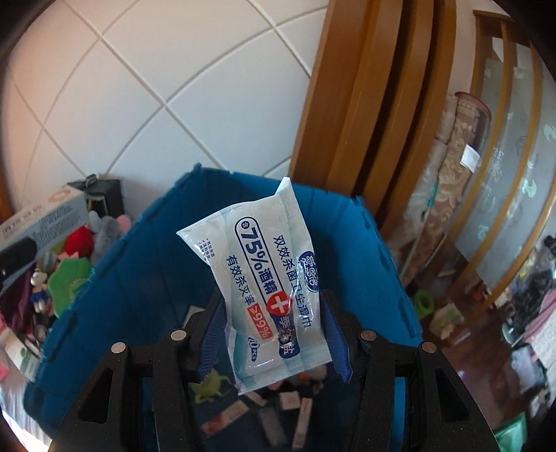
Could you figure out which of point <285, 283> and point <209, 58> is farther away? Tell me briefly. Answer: It would be point <209, 58>.
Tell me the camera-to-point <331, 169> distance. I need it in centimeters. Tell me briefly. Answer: Around 58.1 centimeters.
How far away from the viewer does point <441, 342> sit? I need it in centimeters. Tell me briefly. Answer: That's 81.0 centimeters.
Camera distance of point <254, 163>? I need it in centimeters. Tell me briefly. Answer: The camera is 69.9 centimeters from point <254, 163>.
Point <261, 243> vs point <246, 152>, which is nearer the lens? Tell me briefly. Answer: Point <261, 243>, it seems.
